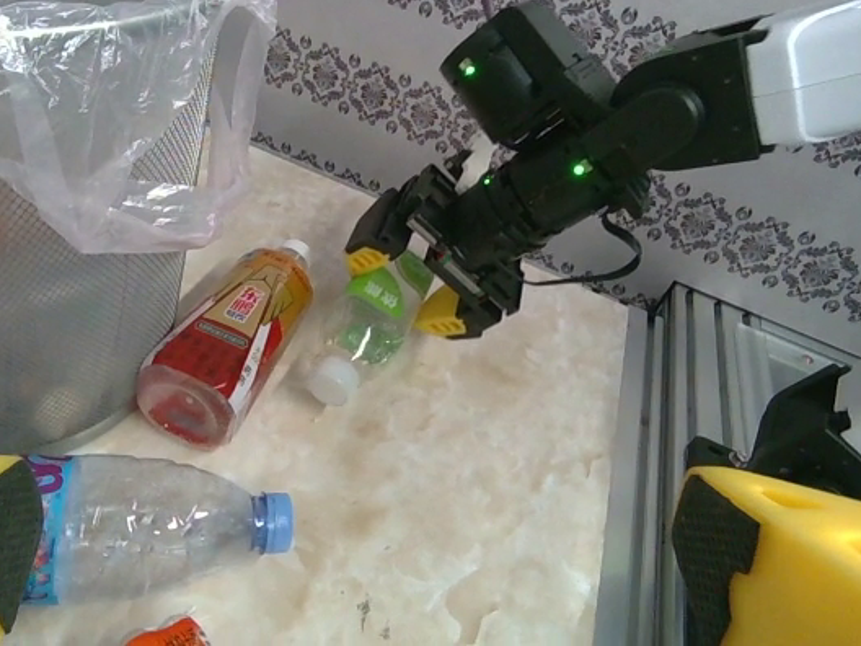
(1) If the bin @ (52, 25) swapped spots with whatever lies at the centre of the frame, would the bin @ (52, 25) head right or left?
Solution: Right.
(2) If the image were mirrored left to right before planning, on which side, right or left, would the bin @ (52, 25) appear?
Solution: Right.
